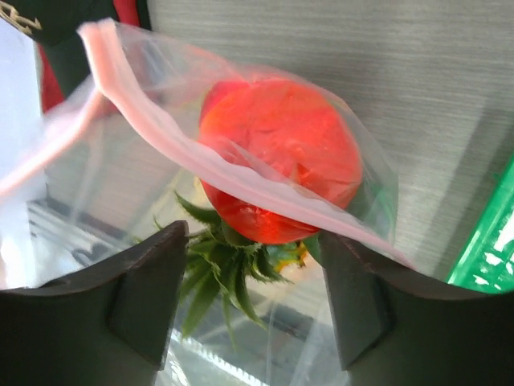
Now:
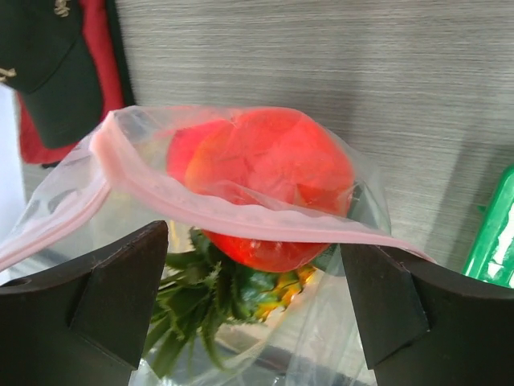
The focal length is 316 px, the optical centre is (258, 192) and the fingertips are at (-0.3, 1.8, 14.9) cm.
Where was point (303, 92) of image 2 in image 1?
[325, 54]
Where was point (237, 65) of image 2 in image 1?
[260, 24]
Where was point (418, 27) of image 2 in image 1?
out of view
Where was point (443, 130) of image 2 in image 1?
[465, 96]
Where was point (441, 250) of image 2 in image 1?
[451, 217]
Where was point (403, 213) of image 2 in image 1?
[417, 179]
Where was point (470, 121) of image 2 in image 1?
[493, 88]
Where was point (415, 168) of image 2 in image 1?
[433, 134]
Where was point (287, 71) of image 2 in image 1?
[311, 32]
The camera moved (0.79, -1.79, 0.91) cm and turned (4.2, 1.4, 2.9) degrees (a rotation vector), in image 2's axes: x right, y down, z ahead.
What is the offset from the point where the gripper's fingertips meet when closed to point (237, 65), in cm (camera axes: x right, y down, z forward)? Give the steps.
In image 1: (260, 24)
Lens distortion: small, but the shift is too small to rely on once the turn is undone
Depth ≈ 33.9 cm
Right of the camera = (x - centre x) * depth / focal length = (237 - 258) * 33.9 / 316 = -2.3 cm
Down from the camera = (y - centre y) * depth / focal length = (65 - 192) * 33.9 / 316 = -13.6 cm
From the fingertips = (right, down, depth) - fingertips = (-2.3, -13.6, 33.9) - (-0.3, 1.8, 14.9) = (-2.0, -15.4, 19.0) cm
Would closing now pinch that exact spot? no
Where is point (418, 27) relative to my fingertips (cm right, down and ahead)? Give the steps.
In image 1: out of view, so can't triangulate
Depth ≈ 26.3 cm
Right of the camera ≈ 13.5 cm
Down from the camera ≈ -13.9 cm
From the fingertips = (right, down, depth) - fingertips = (13.5, -13.9, 26.3) - (-0.3, 1.8, 14.9) = (13.8, -15.7, 11.4) cm
Would closing now pinch that exact spot? no
